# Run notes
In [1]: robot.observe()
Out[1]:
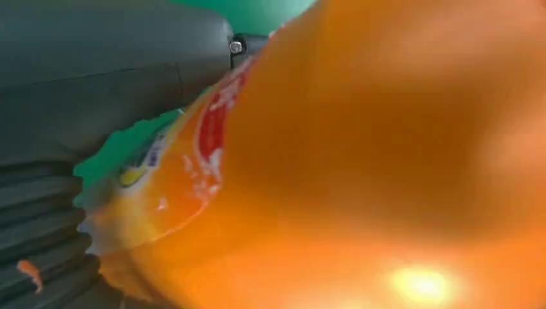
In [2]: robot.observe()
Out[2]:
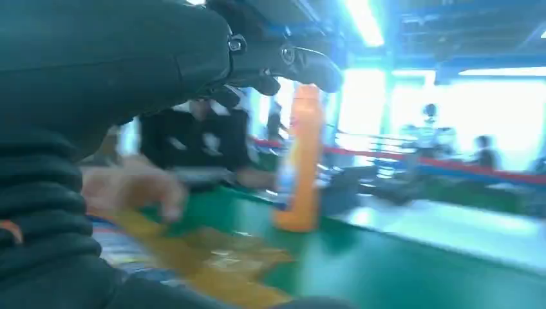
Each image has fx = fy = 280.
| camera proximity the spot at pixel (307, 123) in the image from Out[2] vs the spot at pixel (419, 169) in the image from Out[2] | spot at pixel (307, 123) in the image from Out[2] |
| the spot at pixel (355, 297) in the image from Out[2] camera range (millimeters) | 294 |
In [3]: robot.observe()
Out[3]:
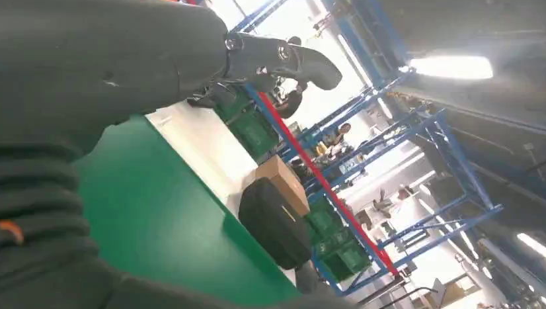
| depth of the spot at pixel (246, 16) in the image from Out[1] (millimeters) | 358 |
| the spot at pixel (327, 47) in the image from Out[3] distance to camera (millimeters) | 3837 |
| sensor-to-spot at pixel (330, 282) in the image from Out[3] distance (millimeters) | 2561 |
